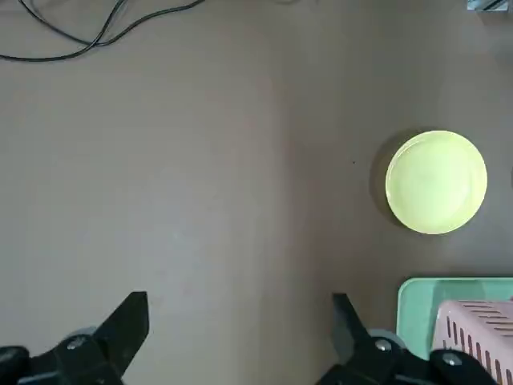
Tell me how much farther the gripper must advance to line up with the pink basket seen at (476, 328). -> 9.0 in
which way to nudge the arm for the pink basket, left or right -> right
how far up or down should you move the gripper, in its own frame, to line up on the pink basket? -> down: 5.8 in
